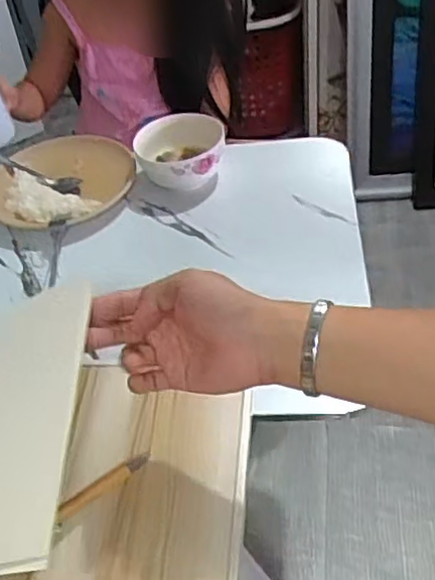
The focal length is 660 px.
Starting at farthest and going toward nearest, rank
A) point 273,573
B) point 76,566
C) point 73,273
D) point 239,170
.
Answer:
1. point 273,573
2. point 239,170
3. point 73,273
4. point 76,566

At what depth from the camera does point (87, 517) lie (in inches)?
19.15

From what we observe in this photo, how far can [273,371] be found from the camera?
16.78 inches

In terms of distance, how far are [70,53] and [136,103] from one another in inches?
5.40

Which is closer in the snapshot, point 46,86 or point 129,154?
point 129,154

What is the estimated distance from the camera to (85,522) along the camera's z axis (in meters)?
0.483

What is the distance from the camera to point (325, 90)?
78.13 inches

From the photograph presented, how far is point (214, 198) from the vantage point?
888 mm

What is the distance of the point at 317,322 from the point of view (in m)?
0.417

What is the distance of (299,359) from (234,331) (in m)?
0.046

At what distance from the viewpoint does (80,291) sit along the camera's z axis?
822 millimetres

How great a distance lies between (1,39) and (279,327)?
7.058 ft

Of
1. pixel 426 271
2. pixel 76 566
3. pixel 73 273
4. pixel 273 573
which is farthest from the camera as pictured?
pixel 426 271

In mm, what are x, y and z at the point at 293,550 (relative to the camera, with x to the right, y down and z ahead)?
(141, 483, 1190)

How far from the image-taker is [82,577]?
453 mm

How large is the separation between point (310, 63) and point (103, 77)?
3.393ft

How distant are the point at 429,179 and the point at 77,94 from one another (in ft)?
3.551

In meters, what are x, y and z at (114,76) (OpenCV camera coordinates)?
(-0.183, -0.377, 1.191)

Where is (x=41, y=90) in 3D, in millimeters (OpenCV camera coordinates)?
(-318, -361, 1217)

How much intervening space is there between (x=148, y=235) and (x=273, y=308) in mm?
475

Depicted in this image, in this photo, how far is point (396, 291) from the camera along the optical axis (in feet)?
5.593

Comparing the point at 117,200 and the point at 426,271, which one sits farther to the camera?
the point at 426,271

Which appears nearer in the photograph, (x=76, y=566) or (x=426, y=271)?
(x=76, y=566)
